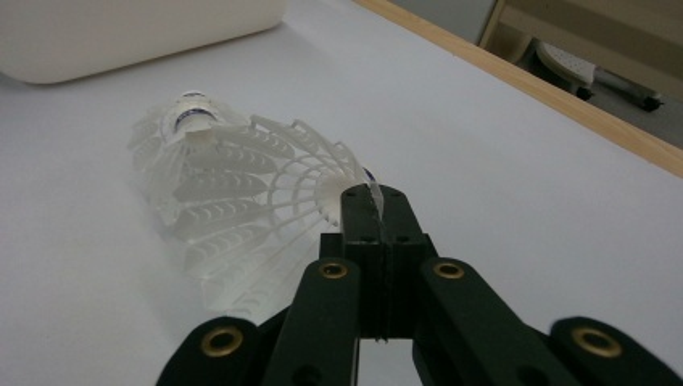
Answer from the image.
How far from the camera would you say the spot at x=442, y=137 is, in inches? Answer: 10.8 in
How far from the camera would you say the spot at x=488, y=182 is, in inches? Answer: 9.7 in
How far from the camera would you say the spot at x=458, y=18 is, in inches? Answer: 53.5 in
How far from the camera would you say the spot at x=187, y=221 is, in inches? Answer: 5.5 in
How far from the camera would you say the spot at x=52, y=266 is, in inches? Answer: 6.5 in
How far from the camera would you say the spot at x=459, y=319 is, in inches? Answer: 2.2 in
